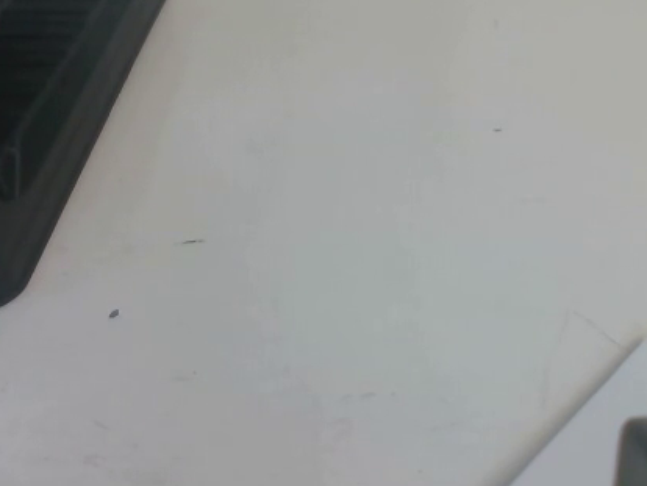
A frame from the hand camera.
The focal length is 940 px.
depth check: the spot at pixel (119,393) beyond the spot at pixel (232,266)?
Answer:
No.
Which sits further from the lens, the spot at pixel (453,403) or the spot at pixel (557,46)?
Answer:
The spot at pixel (557,46).
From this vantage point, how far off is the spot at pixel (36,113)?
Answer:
38.6 cm.
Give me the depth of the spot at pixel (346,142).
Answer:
41.8 cm.
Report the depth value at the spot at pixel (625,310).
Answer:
31.9 cm.
